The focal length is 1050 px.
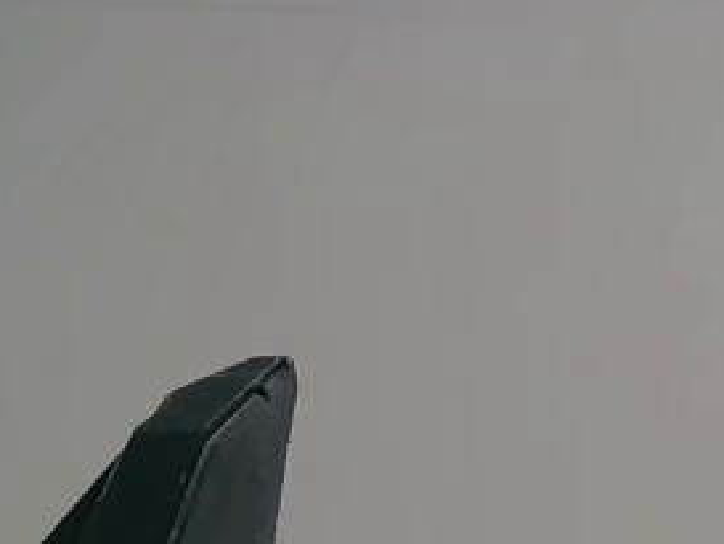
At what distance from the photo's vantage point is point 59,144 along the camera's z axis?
37.9 centimetres

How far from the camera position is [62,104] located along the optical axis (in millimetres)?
401

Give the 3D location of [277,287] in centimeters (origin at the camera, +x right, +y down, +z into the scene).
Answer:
(-2.3, 0.5, 30.2)

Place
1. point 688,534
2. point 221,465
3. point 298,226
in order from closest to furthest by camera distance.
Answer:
1. point 221,465
2. point 688,534
3. point 298,226

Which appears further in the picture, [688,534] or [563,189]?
[563,189]

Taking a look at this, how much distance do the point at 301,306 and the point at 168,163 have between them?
96 millimetres

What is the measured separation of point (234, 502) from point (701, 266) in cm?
22.7

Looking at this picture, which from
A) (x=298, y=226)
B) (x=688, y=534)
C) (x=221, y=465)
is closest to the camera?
(x=221, y=465)

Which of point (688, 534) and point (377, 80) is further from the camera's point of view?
point (377, 80)

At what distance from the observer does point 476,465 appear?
0.24 metres

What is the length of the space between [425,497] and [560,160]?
15.4 centimetres

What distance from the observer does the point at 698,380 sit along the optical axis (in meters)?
0.26

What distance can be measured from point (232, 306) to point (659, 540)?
13.4cm

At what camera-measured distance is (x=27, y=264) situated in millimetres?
321

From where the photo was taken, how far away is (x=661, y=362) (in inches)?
10.46

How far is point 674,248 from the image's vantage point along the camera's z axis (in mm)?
306

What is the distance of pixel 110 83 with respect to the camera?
41.3 cm

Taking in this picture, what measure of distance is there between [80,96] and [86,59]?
0.03 meters

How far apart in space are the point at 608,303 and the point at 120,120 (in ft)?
0.63

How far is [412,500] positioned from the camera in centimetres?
23.4

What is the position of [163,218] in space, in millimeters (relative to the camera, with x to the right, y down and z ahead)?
(-60, -16, 336)

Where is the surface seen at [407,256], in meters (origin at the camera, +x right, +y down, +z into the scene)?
(0.014, -0.004, 0.311)

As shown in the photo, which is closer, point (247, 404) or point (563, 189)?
point (247, 404)
